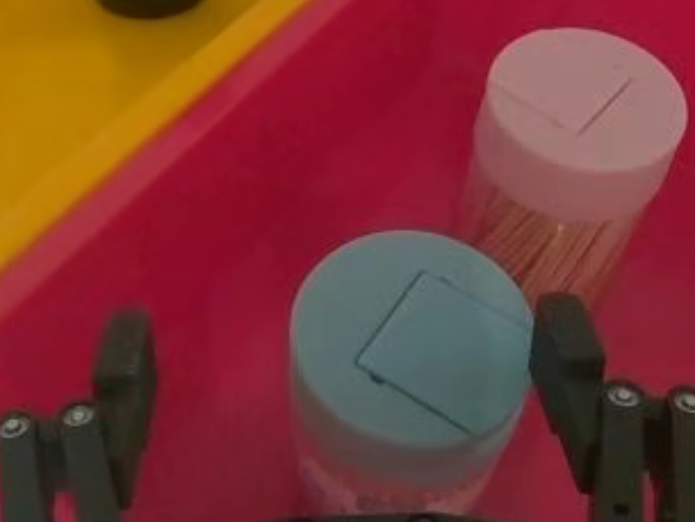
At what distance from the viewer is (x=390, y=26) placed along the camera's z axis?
0.953ft

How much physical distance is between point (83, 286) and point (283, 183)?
0.09 metres

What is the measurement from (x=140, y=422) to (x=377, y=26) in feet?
0.55

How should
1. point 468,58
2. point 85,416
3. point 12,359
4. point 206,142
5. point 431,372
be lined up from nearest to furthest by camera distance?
point 85,416 → point 431,372 → point 12,359 → point 206,142 → point 468,58

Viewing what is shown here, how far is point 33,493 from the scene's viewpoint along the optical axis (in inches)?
5.57

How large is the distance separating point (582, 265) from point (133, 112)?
0.412ft

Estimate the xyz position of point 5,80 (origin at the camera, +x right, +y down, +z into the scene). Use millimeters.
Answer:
(-130, -68, 329)

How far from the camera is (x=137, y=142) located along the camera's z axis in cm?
22.7

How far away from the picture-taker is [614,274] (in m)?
0.27

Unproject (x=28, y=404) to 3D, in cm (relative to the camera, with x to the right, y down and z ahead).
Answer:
(-7.8, 3.5, 21.9)

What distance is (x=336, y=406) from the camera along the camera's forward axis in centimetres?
17.2

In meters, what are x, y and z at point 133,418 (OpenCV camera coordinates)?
(-0.037, 0.027, 0.156)

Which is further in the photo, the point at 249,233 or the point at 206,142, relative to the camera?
the point at 249,233

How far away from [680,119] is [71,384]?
0.542 feet

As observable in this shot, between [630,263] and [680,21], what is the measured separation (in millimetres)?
77

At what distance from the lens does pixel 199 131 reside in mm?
231

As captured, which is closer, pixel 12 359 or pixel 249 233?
pixel 12 359

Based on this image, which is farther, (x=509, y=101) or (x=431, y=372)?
(x=509, y=101)

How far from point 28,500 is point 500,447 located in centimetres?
9.1

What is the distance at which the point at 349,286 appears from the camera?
0.18m

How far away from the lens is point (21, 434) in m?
0.15

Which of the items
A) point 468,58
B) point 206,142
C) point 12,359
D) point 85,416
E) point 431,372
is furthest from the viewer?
point 468,58

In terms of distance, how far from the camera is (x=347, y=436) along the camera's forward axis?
0.17m
